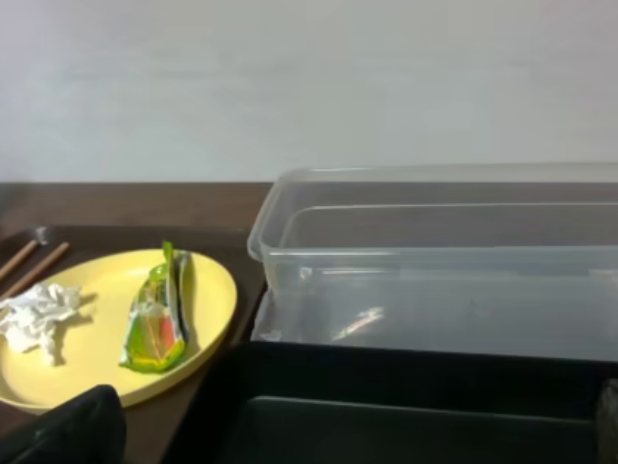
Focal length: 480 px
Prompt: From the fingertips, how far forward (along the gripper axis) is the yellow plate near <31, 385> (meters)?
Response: 0.182m.

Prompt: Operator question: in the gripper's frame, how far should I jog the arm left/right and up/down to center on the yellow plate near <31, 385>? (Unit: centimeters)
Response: Left: 21.8cm / down: 14.6cm.

